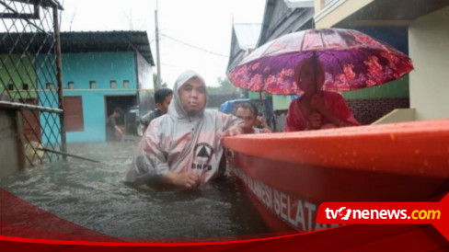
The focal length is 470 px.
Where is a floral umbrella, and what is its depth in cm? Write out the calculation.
Position in the image: (333, 54)
Edges: (234, 67), (407, 56)
Apparent span = sqrt((407 - 234)^2 + (67 - 56)^2) = 173 px
Actual span ≈ 119.9 cm
Distance = focal length * actual span / apparent span = 470 * 119.9 / 173 = 325.7 cm
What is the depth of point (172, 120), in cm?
286.4
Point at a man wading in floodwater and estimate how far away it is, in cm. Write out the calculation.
Position in the image: (184, 139)
Edges: (150, 183), (208, 97)
Apparent span = sqrt((208 - 150)^2 + (183 - 97)^2) = 104 px
Actual span ≈ 61.2 cm
Distance = focal length * actual span / apparent span = 470 * 61.2 / 104 = 276.6 cm
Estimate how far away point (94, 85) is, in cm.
206.4
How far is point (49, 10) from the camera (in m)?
2.112
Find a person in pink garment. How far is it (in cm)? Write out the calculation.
Position in the image: (316, 102)
Edges: (299, 64), (328, 128)
Apparent span = sqrt((328 - 299)^2 + (128 - 64)^2) = 70 px
Actual span ≈ 45.4 cm
Distance = focal length * actual span / apparent span = 470 * 45.4 / 70 = 304.8 cm
